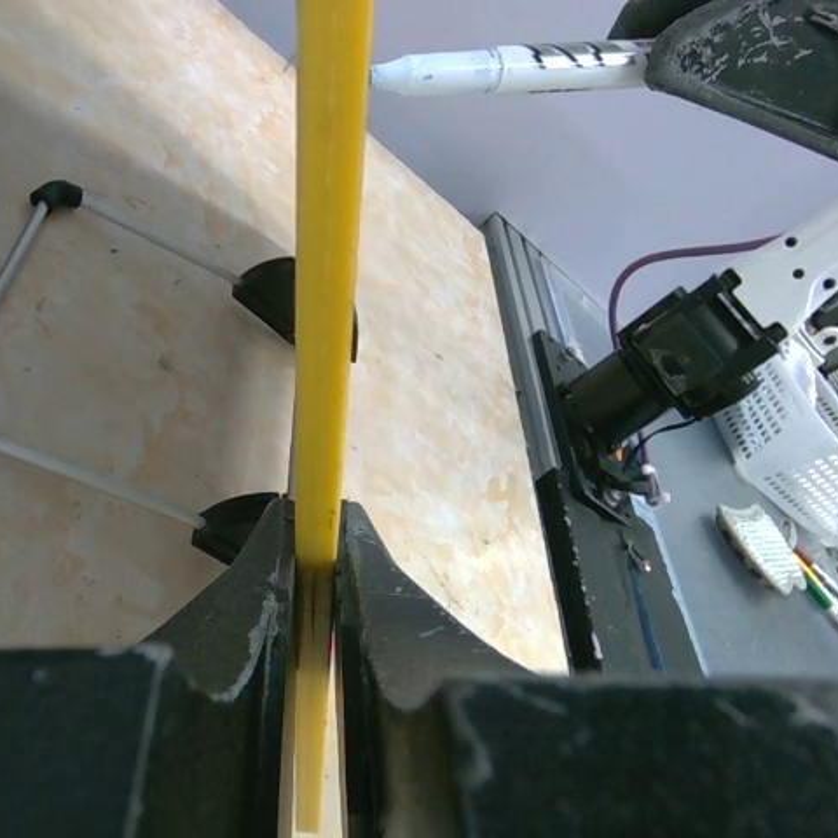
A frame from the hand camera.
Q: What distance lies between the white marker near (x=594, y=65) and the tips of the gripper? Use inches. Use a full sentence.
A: The separation between the fingertips and the white marker near (x=594, y=65) measures 4.6 in.
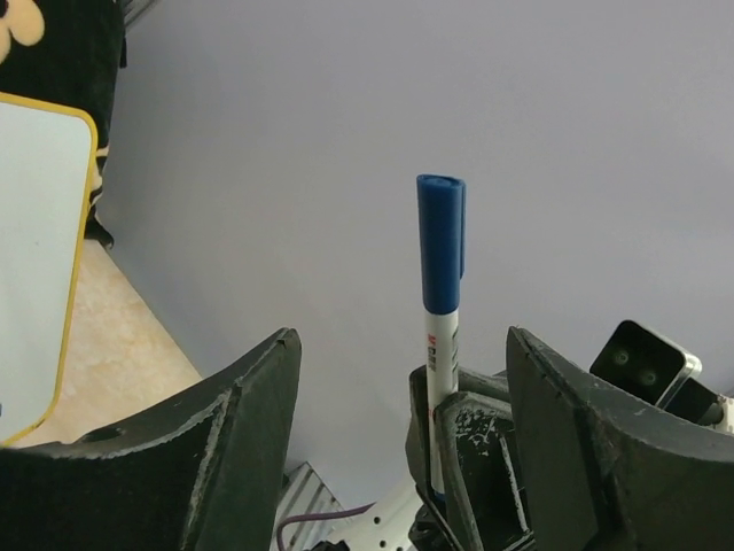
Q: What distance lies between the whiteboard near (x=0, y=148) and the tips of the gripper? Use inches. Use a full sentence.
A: The separation between the fingertips and the whiteboard near (x=0, y=148) measures 13.1 in.
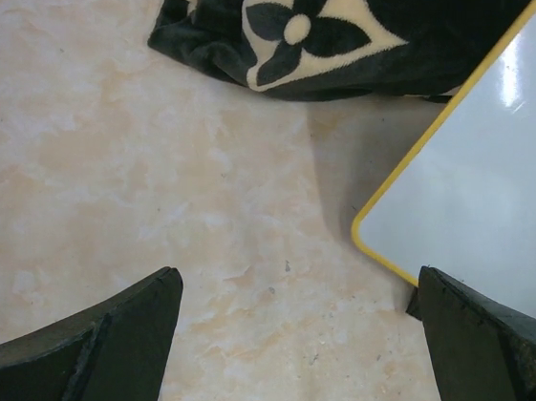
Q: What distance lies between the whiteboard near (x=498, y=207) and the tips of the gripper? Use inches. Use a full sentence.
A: The separation between the fingertips and the whiteboard near (x=498, y=207) measures 8.4 in.
